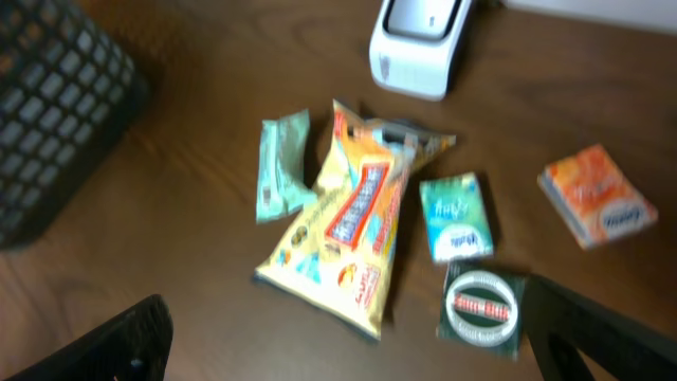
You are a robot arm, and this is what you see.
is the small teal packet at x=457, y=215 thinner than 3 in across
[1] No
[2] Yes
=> 2
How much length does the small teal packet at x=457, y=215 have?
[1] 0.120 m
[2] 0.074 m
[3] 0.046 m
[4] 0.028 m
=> 2
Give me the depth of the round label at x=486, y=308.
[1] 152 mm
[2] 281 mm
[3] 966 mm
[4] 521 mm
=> 2
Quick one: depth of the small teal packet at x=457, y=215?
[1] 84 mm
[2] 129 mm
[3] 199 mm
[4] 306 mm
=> 4
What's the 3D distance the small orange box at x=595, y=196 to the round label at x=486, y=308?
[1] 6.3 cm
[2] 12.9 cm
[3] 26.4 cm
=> 2
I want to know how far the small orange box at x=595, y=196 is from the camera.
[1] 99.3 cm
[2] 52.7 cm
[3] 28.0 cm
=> 3
